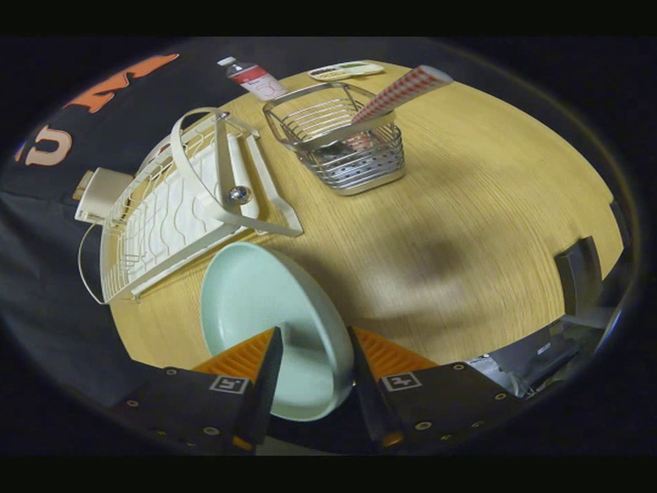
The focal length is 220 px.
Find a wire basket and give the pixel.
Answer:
[339,147]

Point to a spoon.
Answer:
(400, 93)

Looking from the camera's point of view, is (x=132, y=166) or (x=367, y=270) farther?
(x=132, y=166)

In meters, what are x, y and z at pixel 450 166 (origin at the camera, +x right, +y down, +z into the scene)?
(0.113, -0.083, 0.171)

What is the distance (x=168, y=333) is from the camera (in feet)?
0.873

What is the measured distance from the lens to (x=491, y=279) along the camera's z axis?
0.142m

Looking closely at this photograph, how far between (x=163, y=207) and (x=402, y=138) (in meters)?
0.386

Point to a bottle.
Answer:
(254, 77)

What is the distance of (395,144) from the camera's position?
144 mm

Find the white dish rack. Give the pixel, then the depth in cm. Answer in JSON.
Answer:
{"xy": [182, 205], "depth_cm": 29.0}

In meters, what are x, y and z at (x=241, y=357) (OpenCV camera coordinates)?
(-0.042, 0.064, 0.093)

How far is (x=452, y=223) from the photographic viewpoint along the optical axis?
0.537ft

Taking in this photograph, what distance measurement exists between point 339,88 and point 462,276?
0.993 ft

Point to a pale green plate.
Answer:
(261, 301)

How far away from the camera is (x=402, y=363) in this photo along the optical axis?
0.284 feet

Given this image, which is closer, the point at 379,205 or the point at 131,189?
the point at 379,205

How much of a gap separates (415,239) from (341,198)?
79 mm

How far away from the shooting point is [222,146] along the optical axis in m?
0.173

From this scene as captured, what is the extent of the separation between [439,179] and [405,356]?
163 millimetres

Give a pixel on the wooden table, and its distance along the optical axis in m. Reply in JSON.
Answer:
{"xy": [475, 205], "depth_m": 0.158}

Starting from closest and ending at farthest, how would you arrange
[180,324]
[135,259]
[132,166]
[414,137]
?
[414,137]
[180,324]
[135,259]
[132,166]

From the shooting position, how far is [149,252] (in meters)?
0.308

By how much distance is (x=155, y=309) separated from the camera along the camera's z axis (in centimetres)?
28.4
